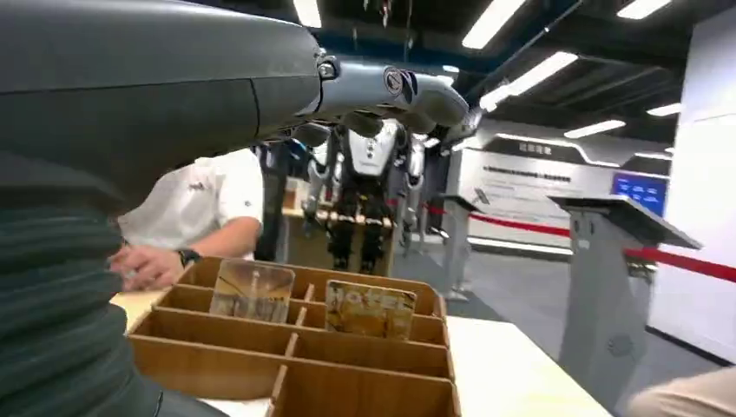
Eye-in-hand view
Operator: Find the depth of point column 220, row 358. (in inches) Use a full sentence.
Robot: Measured from the camera, point column 220, row 358 is 9 inches away.
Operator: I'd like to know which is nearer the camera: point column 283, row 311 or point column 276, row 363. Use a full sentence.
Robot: Looking at point column 283, row 311 and point column 276, row 363, what sits nearer the lens is point column 276, row 363.
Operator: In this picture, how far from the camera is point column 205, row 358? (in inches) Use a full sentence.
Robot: From the lens, point column 205, row 358 is about 9 inches away.
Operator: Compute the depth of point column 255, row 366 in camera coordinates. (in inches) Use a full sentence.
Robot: The range from the camera to point column 255, row 366 is 9 inches.
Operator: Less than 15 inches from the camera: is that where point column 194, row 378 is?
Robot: Yes.
